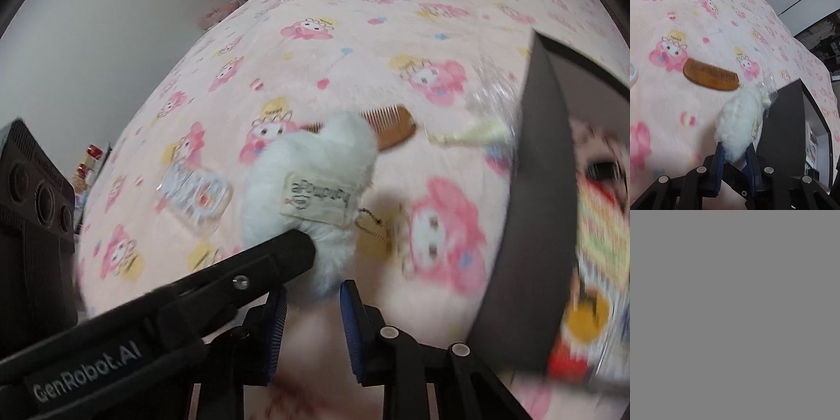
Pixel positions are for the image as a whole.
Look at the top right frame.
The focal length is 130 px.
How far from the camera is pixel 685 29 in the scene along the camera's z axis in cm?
21.9

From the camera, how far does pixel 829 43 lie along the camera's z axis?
1.372 metres

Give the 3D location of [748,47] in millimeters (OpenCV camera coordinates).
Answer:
(42, -179, 360)

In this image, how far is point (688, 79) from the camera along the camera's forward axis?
0.200 m

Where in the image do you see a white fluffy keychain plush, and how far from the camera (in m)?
[740,120], 0.107 m

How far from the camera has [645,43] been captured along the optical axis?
158 mm

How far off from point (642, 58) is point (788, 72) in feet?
1.702

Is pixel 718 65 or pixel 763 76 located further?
pixel 763 76

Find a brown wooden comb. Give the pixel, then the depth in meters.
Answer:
(712, 76), 0.231 meters

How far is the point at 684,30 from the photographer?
0.218 m

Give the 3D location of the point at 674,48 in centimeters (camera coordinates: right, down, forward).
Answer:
(-10.9, -10.5, 19.5)

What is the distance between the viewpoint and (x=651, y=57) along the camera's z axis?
0.533ft

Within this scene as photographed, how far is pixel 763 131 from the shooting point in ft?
0.890

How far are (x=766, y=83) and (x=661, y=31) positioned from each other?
28.9 centimetres

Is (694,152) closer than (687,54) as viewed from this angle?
Yes

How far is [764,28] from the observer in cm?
53.3

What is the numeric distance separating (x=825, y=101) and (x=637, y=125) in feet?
3.162

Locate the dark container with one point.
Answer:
[783, 128]

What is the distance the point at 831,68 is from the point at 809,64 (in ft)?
4.343

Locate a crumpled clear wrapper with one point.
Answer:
[767,82]

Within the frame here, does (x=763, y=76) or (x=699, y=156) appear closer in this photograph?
(x=699, y=156)
